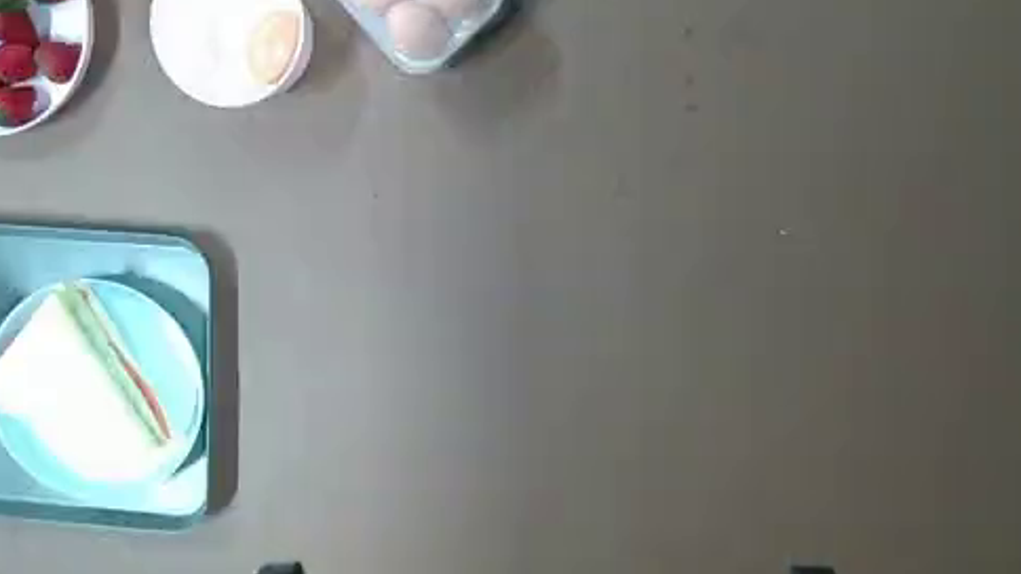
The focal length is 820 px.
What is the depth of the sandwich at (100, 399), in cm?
59.5
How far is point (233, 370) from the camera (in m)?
0.68
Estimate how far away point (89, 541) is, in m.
0.70
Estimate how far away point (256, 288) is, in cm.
66.7
